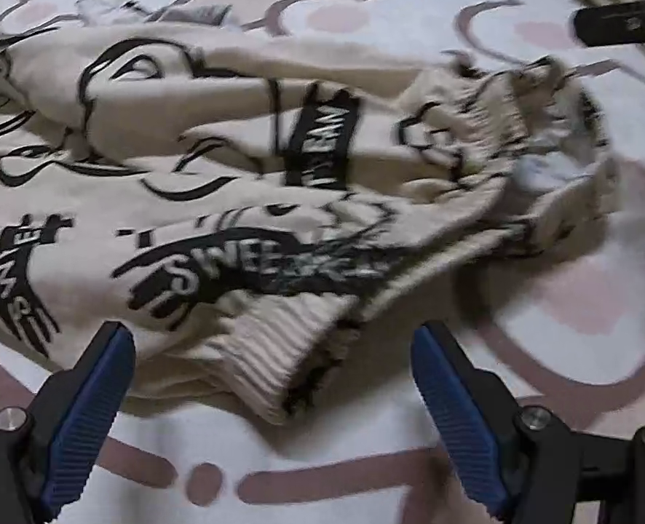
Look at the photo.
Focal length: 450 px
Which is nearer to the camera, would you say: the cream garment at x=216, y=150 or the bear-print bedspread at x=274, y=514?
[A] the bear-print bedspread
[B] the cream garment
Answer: A
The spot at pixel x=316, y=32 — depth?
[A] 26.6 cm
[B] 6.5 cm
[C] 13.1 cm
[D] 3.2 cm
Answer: A
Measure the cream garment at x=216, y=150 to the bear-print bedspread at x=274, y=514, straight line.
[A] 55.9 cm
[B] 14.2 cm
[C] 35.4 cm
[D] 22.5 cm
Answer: B
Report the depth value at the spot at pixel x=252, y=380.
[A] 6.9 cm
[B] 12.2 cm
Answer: B
